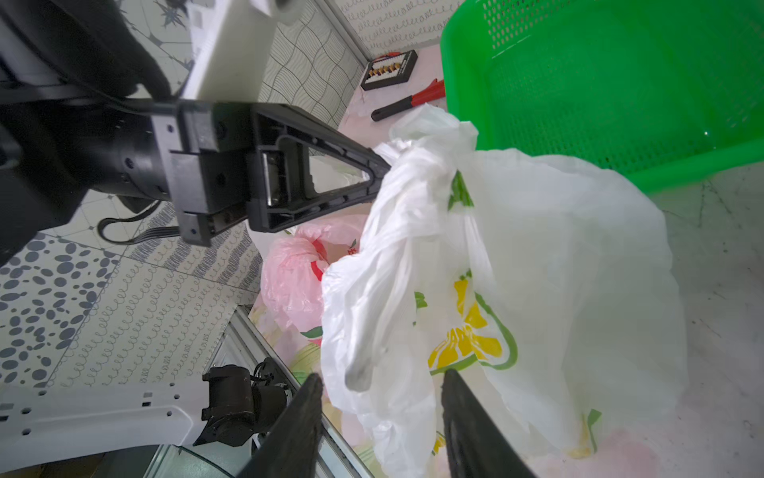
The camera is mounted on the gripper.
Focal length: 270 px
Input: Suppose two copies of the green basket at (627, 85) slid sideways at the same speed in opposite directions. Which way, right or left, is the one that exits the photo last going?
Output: left
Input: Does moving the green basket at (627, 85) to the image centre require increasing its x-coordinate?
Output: no
